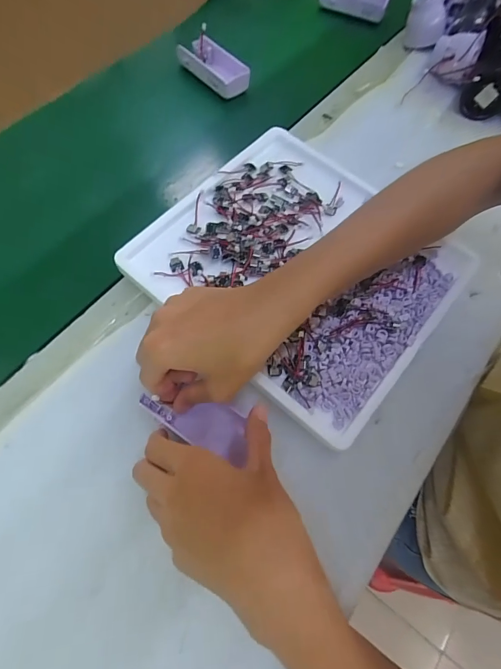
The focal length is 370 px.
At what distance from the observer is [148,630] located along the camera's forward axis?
25.3 centimetres

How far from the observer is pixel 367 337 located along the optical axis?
1.085ft

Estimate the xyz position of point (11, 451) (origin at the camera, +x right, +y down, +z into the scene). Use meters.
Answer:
(-0.193, 0.095, 0.296)

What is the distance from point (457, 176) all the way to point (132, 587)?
1.288ft

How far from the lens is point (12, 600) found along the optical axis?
25.7 centimetres

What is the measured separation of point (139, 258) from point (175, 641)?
30.6 cm

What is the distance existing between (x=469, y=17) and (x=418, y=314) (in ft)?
1.465

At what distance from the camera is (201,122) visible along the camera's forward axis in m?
0.504

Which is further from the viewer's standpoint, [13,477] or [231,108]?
[231,108]

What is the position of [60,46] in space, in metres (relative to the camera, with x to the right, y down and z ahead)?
(-0.181, -0.273, 0.348)

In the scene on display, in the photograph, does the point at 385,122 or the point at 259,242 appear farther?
the point at 385,122

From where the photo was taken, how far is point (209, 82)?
0.497 m

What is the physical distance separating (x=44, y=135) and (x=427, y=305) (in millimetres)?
439

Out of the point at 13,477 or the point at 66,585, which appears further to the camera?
the point at 13,477

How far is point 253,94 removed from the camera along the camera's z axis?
0.512 meters

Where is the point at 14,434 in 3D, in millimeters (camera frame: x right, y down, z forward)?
(-194, 82, 301)

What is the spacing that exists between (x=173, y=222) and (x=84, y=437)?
8.66 inches

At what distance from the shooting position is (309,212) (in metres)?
0.386

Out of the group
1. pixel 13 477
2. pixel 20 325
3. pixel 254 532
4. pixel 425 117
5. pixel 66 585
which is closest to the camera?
pixel 254 532

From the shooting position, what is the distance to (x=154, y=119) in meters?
0.478

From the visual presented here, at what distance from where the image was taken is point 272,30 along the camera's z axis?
0.700 meters

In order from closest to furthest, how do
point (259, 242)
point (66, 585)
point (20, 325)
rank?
point (66, 585), point (259, 242), point (20, 325)

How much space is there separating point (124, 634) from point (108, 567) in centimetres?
4.3
